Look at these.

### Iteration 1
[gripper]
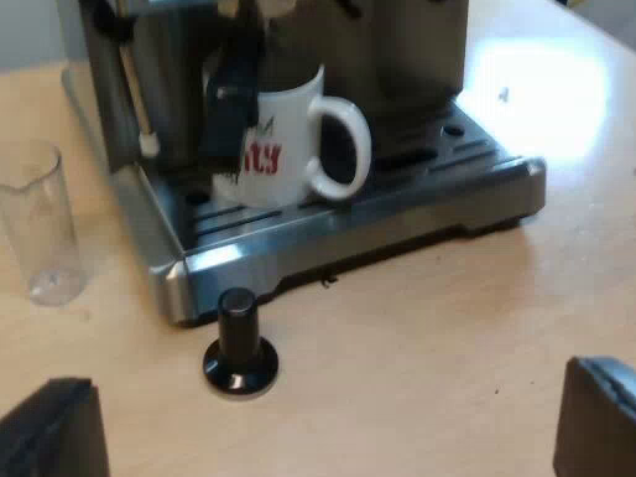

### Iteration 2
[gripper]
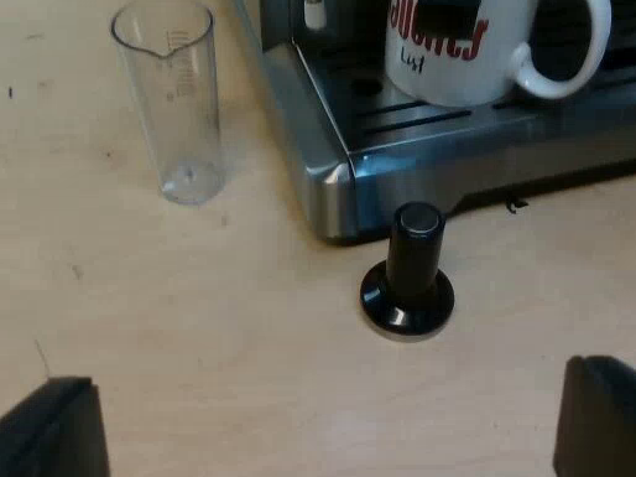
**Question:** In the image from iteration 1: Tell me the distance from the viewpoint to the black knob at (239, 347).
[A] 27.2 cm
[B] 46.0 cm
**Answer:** [B] 46.0 cm

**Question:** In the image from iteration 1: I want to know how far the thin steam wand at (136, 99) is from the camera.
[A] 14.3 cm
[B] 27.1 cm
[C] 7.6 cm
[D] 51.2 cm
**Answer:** [D] 51.2 cm

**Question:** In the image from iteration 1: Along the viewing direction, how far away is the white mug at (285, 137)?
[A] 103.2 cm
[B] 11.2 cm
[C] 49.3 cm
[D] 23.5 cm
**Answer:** [C] 49.3 cm

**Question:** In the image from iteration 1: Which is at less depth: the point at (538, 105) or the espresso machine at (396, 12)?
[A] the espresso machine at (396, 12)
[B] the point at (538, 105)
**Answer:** [A] the espresso machine at (396, 12)

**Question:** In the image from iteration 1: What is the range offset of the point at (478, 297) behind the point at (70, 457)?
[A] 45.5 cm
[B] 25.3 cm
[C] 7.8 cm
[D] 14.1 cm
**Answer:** [A] 45.5 cm

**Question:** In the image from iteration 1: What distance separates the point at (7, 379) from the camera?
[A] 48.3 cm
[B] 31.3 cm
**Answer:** [A] 48.3 cm

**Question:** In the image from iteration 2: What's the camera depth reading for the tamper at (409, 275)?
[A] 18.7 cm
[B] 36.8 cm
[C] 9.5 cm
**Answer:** [B] 36.8 cm

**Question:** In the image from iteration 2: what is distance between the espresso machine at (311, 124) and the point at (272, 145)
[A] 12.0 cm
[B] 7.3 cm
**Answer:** [B] 7.3 cm

